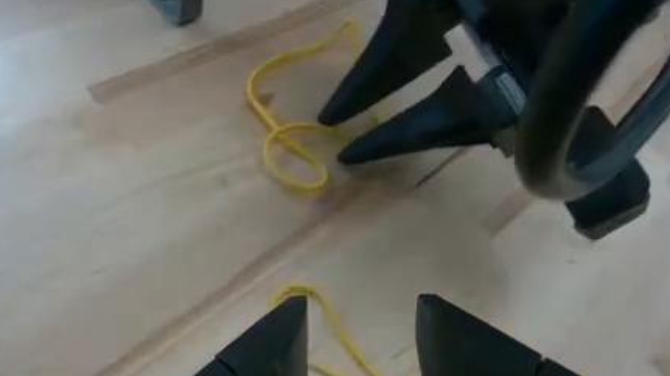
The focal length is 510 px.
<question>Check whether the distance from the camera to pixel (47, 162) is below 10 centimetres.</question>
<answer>Nope</answer>
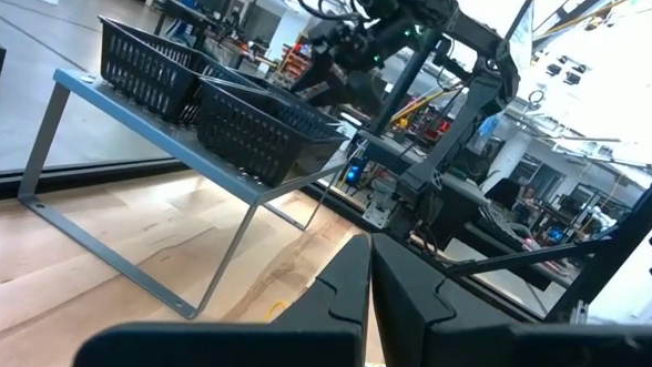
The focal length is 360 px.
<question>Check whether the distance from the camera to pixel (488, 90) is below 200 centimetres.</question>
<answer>Yep</answer>
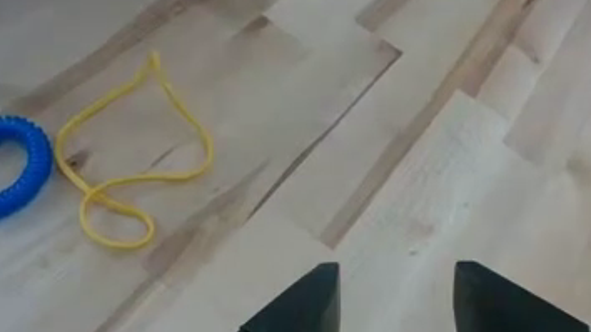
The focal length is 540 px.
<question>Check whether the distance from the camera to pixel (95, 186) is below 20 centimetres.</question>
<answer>Nope</answer>
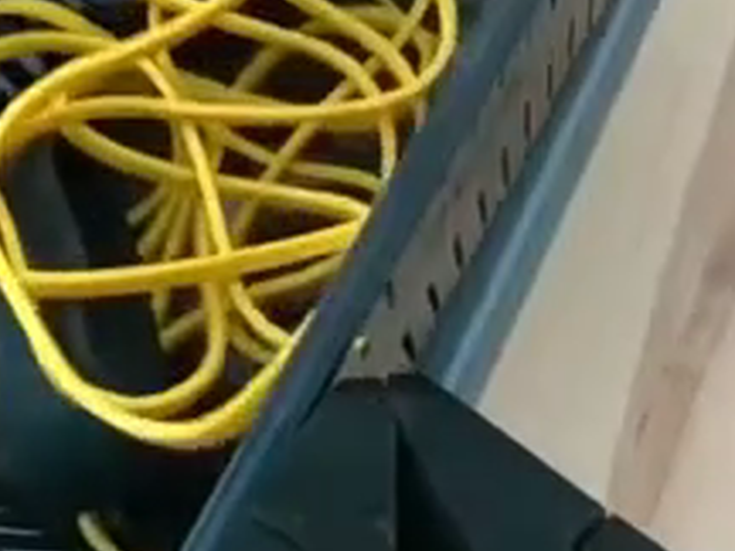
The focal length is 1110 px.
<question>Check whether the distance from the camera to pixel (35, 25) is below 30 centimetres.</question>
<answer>Yep</answer>
